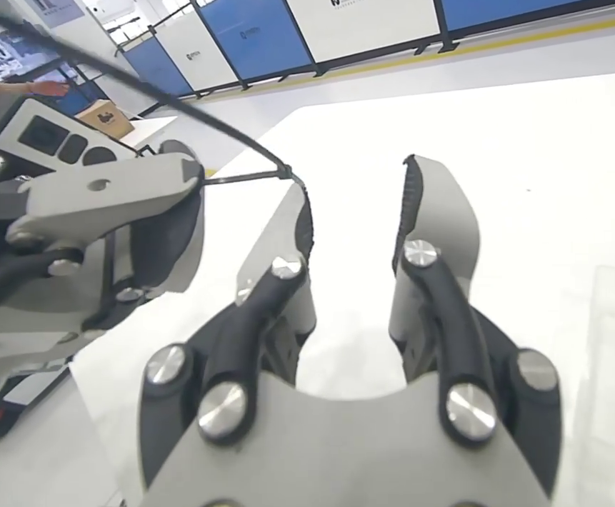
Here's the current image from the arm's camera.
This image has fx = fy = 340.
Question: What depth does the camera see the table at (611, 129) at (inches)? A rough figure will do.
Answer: 10 in

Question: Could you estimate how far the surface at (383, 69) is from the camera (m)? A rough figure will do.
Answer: 2.09 m

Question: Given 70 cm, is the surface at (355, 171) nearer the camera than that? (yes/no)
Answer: yes

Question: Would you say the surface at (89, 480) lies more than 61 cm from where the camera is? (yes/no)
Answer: yes

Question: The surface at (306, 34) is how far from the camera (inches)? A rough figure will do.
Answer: 97 in

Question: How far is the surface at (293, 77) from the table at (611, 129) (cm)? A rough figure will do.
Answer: 304 cm

